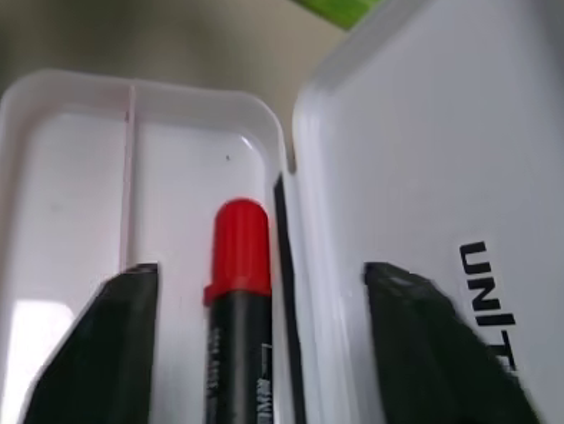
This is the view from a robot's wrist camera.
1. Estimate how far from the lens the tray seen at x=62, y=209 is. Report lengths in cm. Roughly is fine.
15
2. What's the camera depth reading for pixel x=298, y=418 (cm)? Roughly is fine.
14
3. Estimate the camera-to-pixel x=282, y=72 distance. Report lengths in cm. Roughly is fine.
21
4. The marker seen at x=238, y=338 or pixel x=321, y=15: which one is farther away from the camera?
pixel x=321, y=15
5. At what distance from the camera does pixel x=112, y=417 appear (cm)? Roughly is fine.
7
